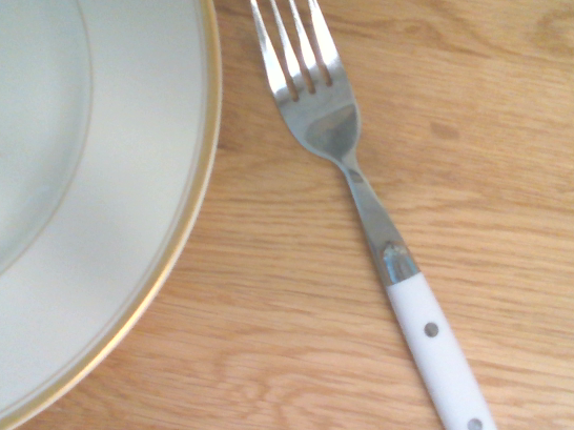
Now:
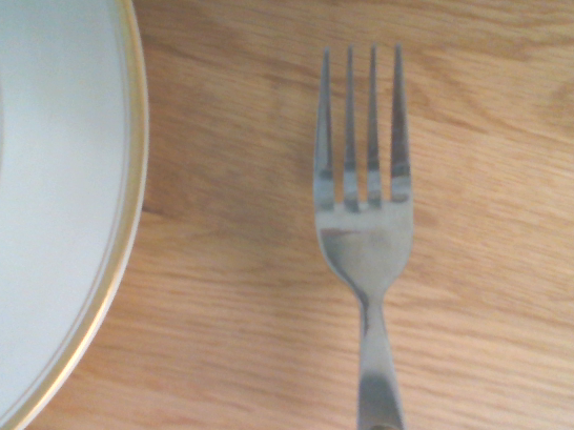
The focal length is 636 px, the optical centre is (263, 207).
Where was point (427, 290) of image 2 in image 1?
[456, 193]
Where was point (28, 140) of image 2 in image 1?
[109, 83]
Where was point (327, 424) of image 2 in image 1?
[383, 319]
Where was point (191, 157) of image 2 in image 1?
[244, 97]
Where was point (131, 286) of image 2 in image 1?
[200, 213]
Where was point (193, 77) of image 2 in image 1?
[241, 29]
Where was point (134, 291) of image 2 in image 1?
[202, 218]
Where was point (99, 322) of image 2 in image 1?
[184, 232]
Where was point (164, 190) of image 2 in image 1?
[223, 127]
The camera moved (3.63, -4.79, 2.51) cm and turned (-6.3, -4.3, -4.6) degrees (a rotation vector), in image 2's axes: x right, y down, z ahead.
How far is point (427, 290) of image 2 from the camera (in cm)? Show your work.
In image 1: (456, 193)
Lens distortion: small
Without the rotation = (456, 193) rotated by (6.3, 4.3, 4.6) degrees = (514, 139)
Disparity in y = 139 - 290 = -151 px
Pixels from centre = 139 - 207 = -68 px
Depth = (focal length * move down - pixels from centre * move ahead) / disparity = (636 * (-4.79) - (-68) * 2.51) / (-151) = (-3046.44 - (-170.68)) / (-151) = -2875.76 / (-151) = 19.0 cm
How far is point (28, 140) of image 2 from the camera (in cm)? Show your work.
In image 1: (109, 83)
Lens distortion: small
Without the rotation = (109, 83) rotated by (6.3, 4.3, 4.6) degrees = (168, 1)
Disparity in x = 168 - 28 = 140 px
Pixels from centre = 168 - 263 = -95 px
Depth = (focal length * move right - pixels from centre * move ahead) / disparity = (636 * 3.63 - (-95) * 2.51) / 140 = (2308.68 - (-238.45)) / 140 = 2547.13 / 140 = 18.2 cm
